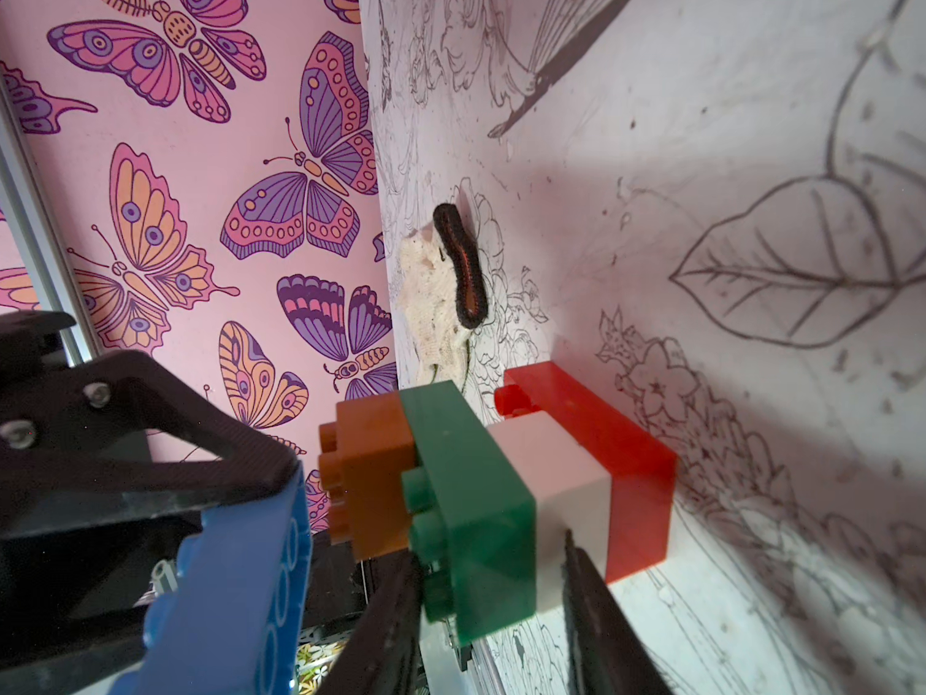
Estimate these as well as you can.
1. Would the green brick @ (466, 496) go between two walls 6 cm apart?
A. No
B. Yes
B. Yes
